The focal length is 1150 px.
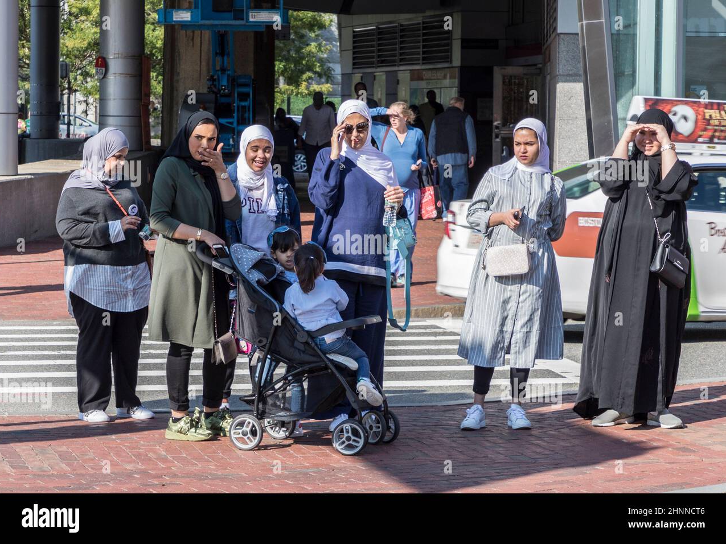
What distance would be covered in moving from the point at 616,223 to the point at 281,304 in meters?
2.25

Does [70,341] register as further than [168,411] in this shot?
Yes

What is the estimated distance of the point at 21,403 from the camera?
800cm

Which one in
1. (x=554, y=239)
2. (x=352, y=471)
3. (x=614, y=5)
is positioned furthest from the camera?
(x=614, y=5)

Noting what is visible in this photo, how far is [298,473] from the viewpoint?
6102mm

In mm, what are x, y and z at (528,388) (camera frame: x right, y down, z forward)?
(1262, 890, 8804)

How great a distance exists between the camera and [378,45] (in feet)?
114

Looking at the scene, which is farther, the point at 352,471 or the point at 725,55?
the point at 725,55

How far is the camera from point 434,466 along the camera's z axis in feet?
20.7

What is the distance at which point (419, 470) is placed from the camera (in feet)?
20.4

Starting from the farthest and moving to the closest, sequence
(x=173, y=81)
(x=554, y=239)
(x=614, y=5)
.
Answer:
(x=173, y=81), (x=614, y=5), (x=554, y=239)

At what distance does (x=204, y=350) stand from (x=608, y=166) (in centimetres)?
274

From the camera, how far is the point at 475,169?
28921 mm

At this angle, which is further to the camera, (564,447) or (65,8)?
(65,8)

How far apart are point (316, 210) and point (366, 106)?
2.46ft

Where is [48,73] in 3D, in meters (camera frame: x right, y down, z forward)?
(-9.12, -5.75, 33.38)

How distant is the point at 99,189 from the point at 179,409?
1.49m

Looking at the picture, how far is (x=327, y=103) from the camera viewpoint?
22.7 m

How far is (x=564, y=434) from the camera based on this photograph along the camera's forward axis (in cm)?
721

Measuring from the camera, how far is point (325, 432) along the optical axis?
23.4 feet

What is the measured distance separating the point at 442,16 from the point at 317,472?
25732 mm

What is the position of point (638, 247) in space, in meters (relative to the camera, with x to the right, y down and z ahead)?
(1.73, -0.15, 7.23)

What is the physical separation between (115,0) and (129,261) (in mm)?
15389
